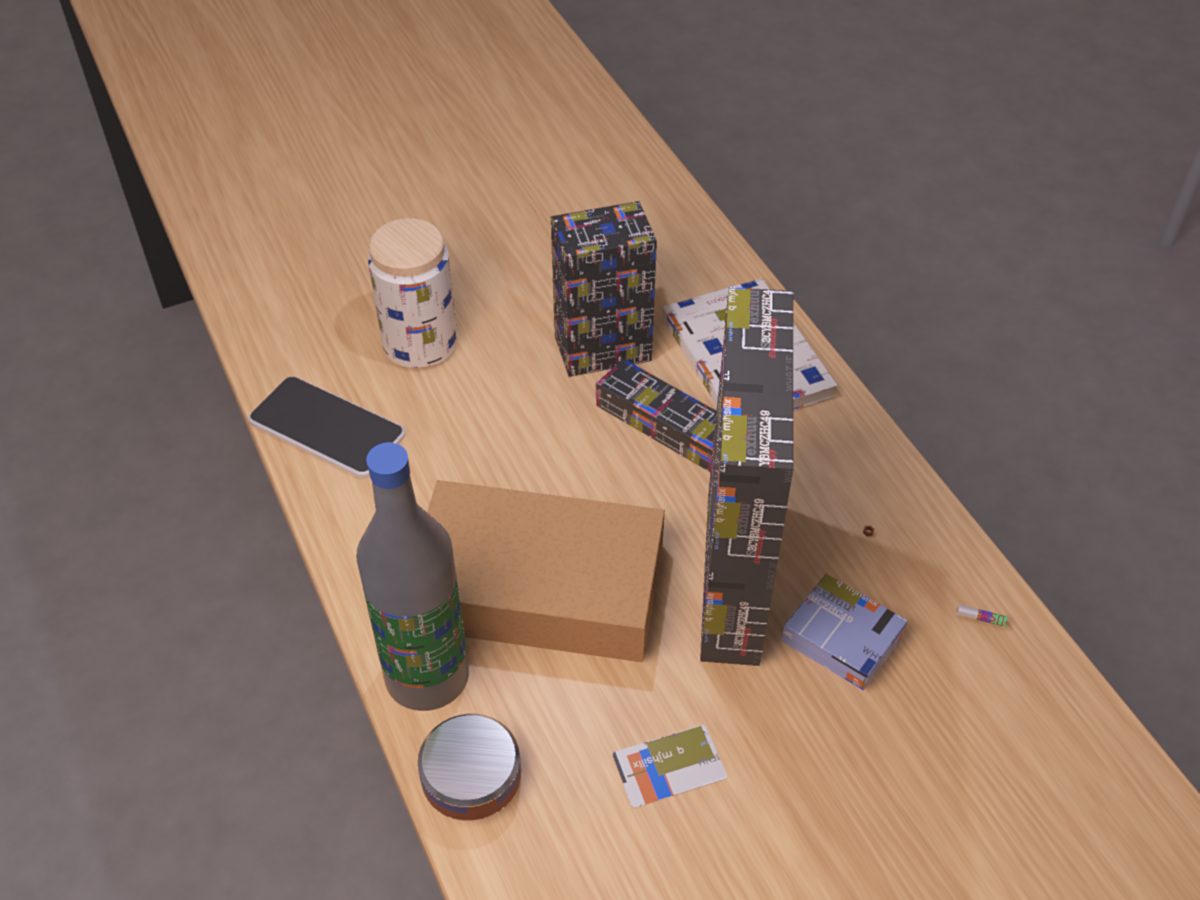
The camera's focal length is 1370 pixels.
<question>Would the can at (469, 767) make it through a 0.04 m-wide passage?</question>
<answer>No</answer>
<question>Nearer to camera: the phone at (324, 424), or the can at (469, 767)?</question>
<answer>The can</answer>
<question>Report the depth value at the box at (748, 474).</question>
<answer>1.030 m</answer>
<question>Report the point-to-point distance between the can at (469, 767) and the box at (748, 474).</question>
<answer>0.343 m</answer>
